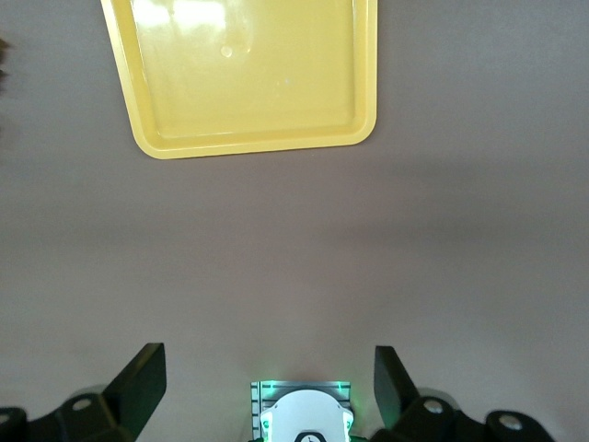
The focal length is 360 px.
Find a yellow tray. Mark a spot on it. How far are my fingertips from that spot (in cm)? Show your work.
Where the fingertips would meet: at (273, 352), depth ≈ 16.4 cm
Yellow tray: at (224, 77), depth ≈ 48.7 cm
Forward = object depth - fingertip depth = 48.7 - 16.4 = 32.3 cm
Right of the fingertips ≈ -8.9 cm
Down from the fingertips ≈ -25.8 cm
Distance = sqrt(forward^2 + right^2 + down^2) = sqrt(32.3^2 + (-8.9)^2 + (-25.8)^2) = 42.3 cm
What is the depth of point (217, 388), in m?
0.703
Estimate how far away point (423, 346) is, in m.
0.670
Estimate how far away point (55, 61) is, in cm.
47.6
